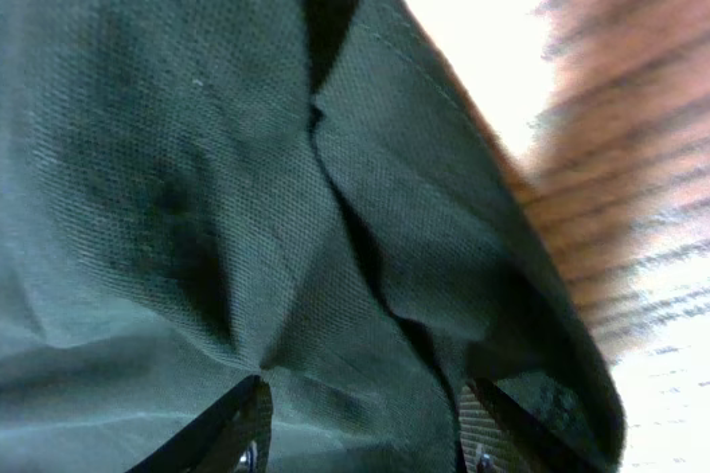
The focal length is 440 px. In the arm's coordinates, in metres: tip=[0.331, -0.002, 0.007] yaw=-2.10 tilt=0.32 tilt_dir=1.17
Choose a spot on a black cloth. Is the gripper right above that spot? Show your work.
Black cloth: at (229, 212)
Going straight down, the gripper lands at: (379, 363)
Gap right in the picture ≈ -0.036 m
Gap up in the picture ≈ 0.034 m
Picture right, in the arm's axes = (cos(yaw), sin(yaw)) = (cos(-2.10), sin(-2.10)) = (-0.505, -0.863)
Picture up, in the arm's axes = (-sin(yaw), cos(yaw)) = (0.863, -0.505)
Move = gap right × picture right + gap up × picture up = -0.036 × (-0.505, -0.863) + 0.034 × (0.863, -0.505) = (0.048, 0.014) m
Target = tip + move = (0.331, -0.002) + (0.048, 0.014) = (0.379, 0.012) m
Distance to move = √(0.048² + 0.014²) = 0.050 m
Lined up (within 0.02 m)? 0.050 ≥ 0.02, so no
